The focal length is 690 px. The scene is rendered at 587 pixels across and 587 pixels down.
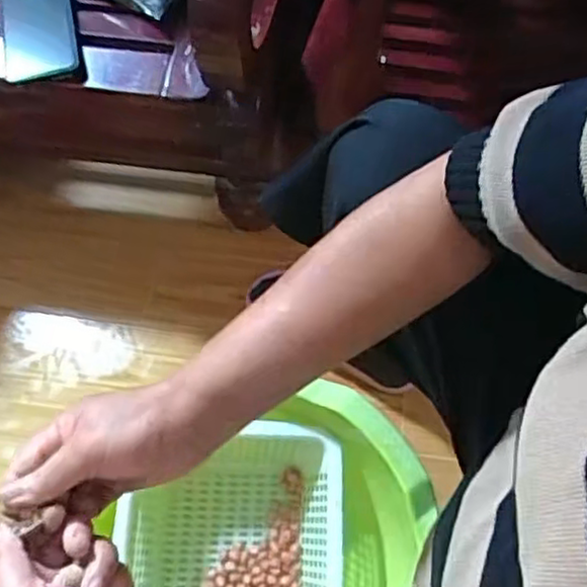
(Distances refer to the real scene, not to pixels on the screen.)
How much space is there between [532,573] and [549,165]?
7.46 inches

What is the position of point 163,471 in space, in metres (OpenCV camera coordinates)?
(-0.081, 0.109, 0.458)

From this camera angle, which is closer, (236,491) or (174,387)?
(174,387)

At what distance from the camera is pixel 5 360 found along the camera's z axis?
3.027 feet

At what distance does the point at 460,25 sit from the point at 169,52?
0.42 m

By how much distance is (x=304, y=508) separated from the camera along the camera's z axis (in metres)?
0.78

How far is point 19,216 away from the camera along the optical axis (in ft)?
3.30

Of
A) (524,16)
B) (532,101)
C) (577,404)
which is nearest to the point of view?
(577,404)

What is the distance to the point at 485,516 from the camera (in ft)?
1.30

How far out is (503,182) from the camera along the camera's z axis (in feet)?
1.18

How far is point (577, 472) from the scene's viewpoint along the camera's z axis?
0.28 metres

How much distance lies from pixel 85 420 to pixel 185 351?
0.47 meters

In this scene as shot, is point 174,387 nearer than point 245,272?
Yes

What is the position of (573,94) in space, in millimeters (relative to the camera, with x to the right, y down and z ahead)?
(148, -105, 345)

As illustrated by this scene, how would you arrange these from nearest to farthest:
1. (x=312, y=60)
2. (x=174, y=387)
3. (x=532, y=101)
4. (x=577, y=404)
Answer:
(x=577, y=404)
(x=532, y=101)
(x=174, y=387)
(x=312, y=60)

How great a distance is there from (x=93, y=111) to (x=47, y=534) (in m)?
0.49

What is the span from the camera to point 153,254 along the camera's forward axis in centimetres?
99.1

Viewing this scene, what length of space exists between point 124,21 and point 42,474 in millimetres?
553

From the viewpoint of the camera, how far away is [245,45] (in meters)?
0.63

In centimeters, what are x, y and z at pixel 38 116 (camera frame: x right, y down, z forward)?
(-30.1, -21.1, 81.3)

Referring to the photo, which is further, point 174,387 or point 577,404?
point 174,387

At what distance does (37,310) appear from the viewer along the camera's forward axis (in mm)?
947

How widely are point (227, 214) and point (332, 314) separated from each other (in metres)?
0.57
